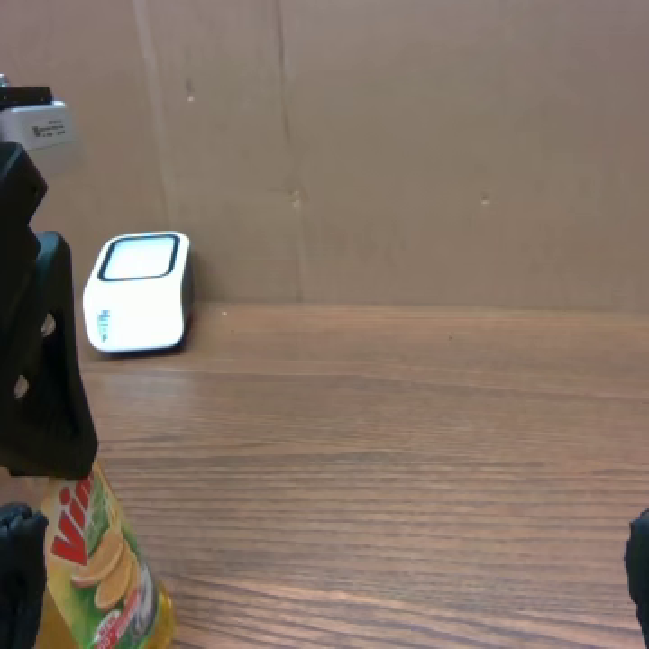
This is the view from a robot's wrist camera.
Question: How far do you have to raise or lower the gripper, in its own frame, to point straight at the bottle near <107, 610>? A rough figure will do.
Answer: down 11 cm

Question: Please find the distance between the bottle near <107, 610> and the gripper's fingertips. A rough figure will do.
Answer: 16 cm

